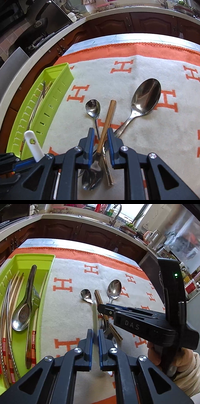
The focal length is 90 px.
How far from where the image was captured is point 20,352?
0.096m

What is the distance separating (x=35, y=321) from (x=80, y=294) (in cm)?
11.6

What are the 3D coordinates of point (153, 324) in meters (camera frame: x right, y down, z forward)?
(0.058, 0.021, 0.088)

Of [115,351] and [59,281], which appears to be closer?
[115,351]

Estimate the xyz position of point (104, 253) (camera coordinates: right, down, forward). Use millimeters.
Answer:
(25, -256, 426)

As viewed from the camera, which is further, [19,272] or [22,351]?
[19,272]

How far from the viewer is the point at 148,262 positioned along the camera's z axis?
0.842 m

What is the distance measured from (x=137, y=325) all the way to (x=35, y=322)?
0.510 ft

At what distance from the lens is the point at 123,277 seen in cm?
34.3

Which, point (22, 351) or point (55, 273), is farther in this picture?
point (55, 273)

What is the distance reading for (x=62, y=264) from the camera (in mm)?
247

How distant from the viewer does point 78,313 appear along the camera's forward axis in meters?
0.186

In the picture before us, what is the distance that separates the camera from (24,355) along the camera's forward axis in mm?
97

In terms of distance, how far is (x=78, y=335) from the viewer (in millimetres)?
162

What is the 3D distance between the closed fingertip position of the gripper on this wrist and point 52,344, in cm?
7.3

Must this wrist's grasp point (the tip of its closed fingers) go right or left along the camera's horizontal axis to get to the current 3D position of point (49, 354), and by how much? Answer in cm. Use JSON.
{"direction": "left", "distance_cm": 7.1}

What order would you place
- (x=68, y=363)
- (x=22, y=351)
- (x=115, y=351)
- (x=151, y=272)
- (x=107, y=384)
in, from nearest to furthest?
(x=68, y=363)
(x=115, y=351)
(x=22, y=351)
(x=107, y=384)
(x=151, y=272)

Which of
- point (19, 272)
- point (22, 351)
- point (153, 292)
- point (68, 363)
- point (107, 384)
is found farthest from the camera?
point (153, 292)

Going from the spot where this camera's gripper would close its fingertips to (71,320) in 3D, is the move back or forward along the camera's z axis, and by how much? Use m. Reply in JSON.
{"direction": "forward", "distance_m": 0.043}

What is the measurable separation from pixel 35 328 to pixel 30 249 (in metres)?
0.307

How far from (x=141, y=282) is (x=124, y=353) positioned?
39.6 centimetres

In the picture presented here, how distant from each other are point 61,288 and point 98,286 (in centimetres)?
10.1

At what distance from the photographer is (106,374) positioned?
13.8 cm

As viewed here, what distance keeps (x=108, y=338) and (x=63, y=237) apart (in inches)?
33.24

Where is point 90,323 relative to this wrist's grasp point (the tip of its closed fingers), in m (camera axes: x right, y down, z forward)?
(-0.009, -0.002, 0.057)

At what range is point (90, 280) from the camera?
0.257 meters

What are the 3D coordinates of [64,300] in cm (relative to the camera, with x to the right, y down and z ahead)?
(-7.3, -0.7, 18.9)
